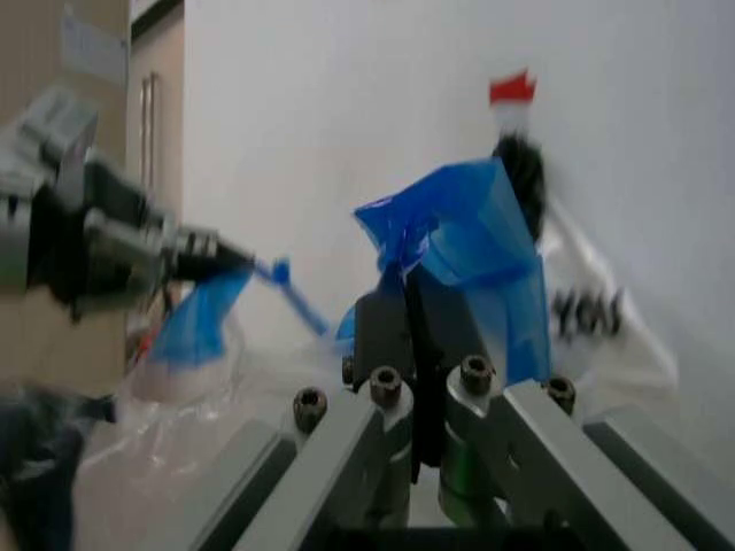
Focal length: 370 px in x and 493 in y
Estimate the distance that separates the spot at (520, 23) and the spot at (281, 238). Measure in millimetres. 486mm.
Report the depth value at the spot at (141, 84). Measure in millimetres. 3615mm.
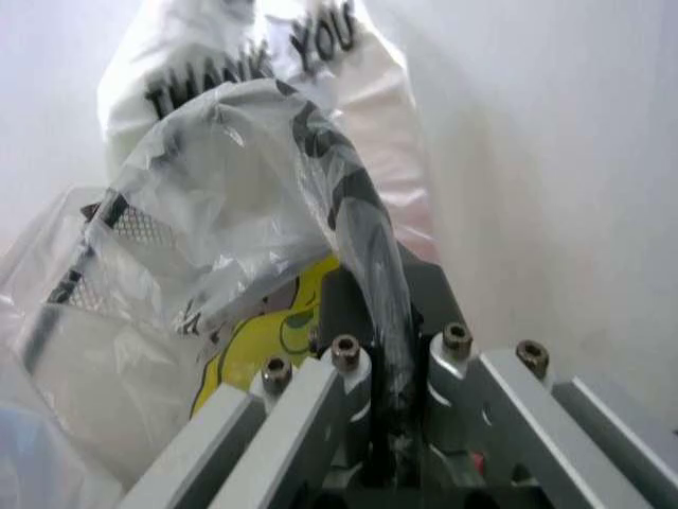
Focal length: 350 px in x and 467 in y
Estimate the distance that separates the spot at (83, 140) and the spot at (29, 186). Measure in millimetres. 115mm.
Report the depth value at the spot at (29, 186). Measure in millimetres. 483mm.
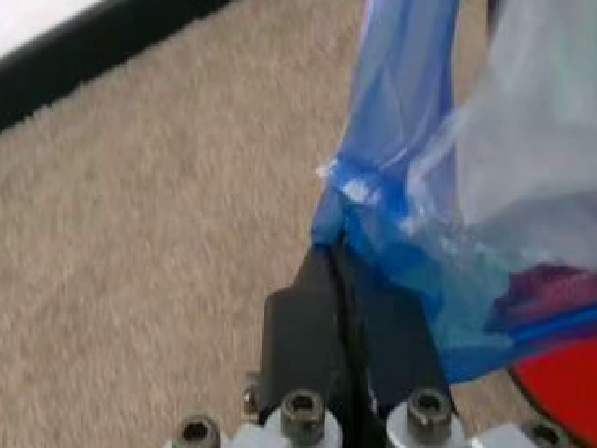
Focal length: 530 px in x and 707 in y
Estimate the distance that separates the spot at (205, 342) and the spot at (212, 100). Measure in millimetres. 181mm.
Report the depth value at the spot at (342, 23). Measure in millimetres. 489mm.
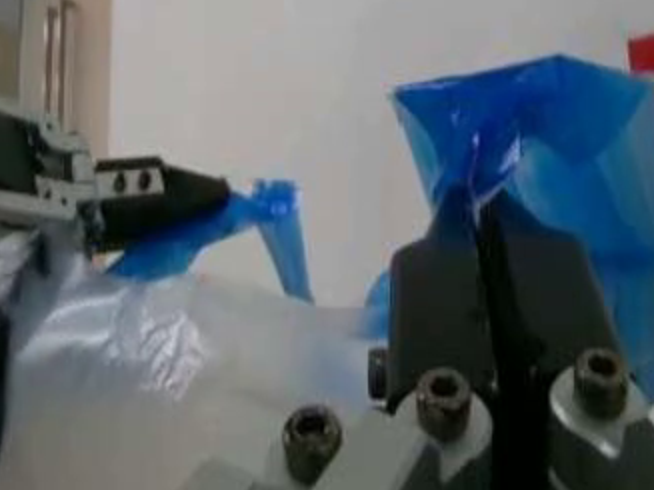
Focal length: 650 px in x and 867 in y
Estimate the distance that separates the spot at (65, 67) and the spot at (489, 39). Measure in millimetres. 3721mm.
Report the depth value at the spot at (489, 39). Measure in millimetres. 581mm.
